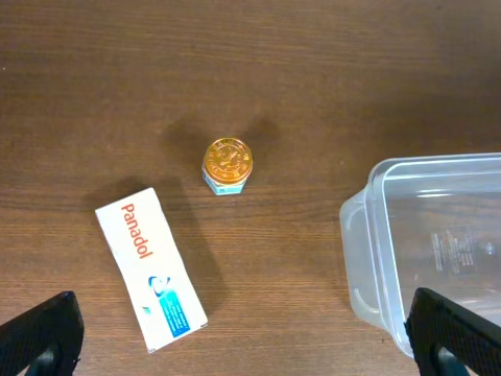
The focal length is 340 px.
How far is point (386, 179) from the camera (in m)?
0.253
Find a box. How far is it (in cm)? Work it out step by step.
Pixel: (133, 220)
Endpoints: (122, 199), (179, 338)
Span in pixels = sqrt((179 - 122)**2 + (338 - 199)**2) = 150 px
Physical span ~ 12.0 cm
Depth = focal length * physical span / span in pixels = 340 * 12.0 / 150 = 27.2 cm
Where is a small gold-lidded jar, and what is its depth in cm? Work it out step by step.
Pixel: (228, 160)
Endpoints: (203, 166), (252, 166)
Span in pixels = 252 - 203 = 49 px
Physical span ~ 4.0 cm
Depth = focal length * physical span / span in pixels = 340 * 4.0 / 49 = 27.8 cm
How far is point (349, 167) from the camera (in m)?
0.341
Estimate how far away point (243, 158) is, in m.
0.277
